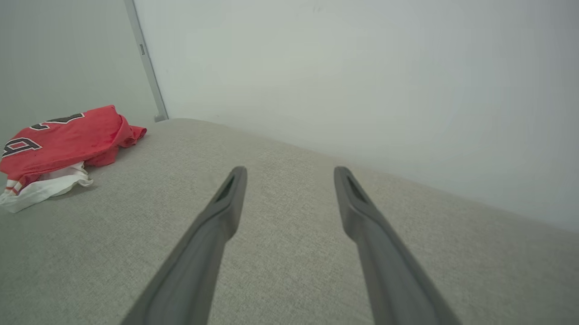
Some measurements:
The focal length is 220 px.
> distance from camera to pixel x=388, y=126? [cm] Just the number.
47.8
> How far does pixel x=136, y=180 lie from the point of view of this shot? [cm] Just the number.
33.9
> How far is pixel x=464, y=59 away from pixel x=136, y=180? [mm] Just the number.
572
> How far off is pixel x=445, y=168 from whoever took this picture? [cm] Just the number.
45.2
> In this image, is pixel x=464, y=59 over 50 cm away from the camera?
No.
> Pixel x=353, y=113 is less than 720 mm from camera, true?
Yes.
